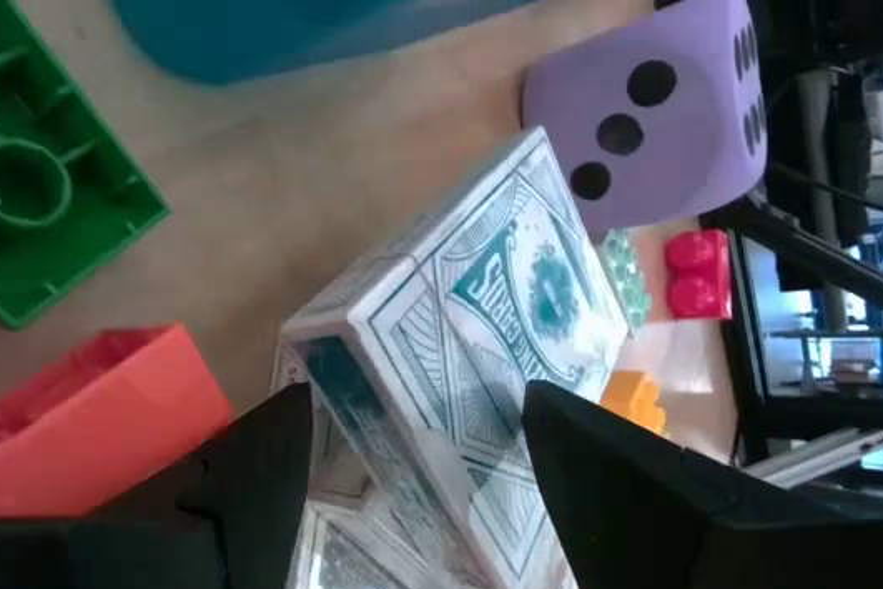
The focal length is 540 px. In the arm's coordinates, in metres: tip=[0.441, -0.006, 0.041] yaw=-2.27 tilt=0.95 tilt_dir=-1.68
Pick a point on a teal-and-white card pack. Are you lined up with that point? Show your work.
Teal-and-white card pack: at (473, 310)
Where the gripper would land if lowered vertically: (414, 398)
Error right in the picture ~ -0.001 m
Error up in the picture ~ 0.016 m
Picture right, in the arm's axes = (cos(yaw), sin(yaw)) = (cos(-2.27), sin(-2.27)) = (-0.644, -0.765)
Picture up, in the arm's axes = (-sin(yaw), cos(yaw)) = (0.765, -0.644)
Move = error right * picture right + error up * picture up = -0.001 * (-0.644, -0.765) + 0.016 * (0.765, -0.644) = (0.013, -0.010) m
Target = tip + move = (0.441, -0.006) + (0.013, -0.010) = (0.454, -0.016) m
Length of the move = sqrt(0.013**2 + (-0.010)**2) = 0.016 m
Lined up (within 0.02 m)? 0.016 < 0.02, so yes
